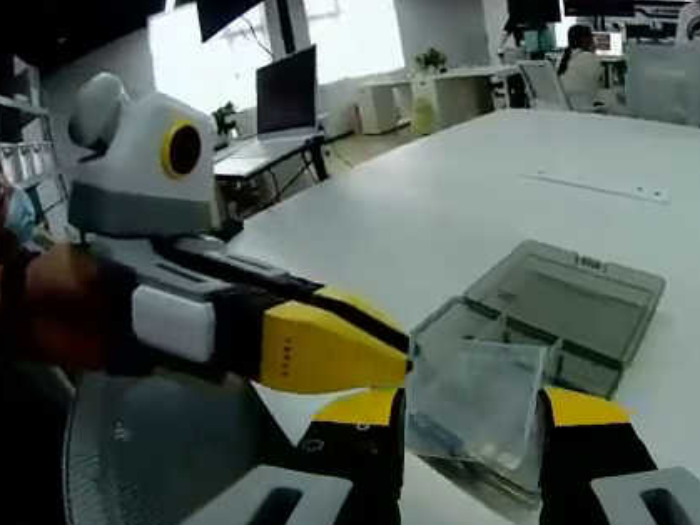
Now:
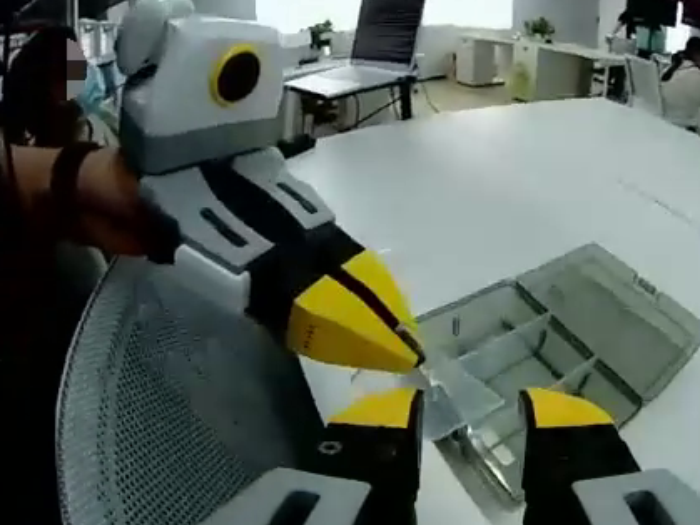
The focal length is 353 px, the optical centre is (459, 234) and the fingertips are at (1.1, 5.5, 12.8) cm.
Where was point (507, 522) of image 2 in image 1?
[524, 519]
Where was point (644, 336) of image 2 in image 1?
[604, 308]
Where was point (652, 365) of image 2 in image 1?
[620, 330]
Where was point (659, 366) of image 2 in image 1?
[627, 329]
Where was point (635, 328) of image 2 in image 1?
[592, 303]
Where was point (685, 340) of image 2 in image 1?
[644, 297]
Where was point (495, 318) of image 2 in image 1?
[454, 335]
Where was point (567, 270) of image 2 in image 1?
[509, 271]
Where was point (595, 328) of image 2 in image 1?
[552, 314]
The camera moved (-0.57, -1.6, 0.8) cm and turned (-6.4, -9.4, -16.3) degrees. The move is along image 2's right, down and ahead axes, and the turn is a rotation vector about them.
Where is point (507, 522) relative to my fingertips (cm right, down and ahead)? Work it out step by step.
Match in image 1: (524, 519)
Lens distortion: too large to triangulate
Estimated depth ~ 17.5 cm
Right of the camera ~ 3.2 cm
Down from the camera ~ 19.1 cm
Offset = (right, down, depth) - fingertips = (3.2, 19.1, 17.5) - (1.1, 5.5, 12.8) = (2.1, 13.6, 4.7) cm
If I closed now, would that point be between the fingertips? no
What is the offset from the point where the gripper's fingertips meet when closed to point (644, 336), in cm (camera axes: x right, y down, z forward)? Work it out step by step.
Match in image 1: (604, 308)
Lens distortion: too large to triangulate
Estimated depth ~ 29.7 cm
Right of the camera ~ 17.8 cm
Down from the camera ~ 9.9 cm
Offset = (right, down, depth) - fingertips = (17.8, 9.9, 29.7) - (1.1, 5.5, 12.8) = (16.7, 4.4, 16.9) cm
If I closed now, would that point be between the fingertips? no
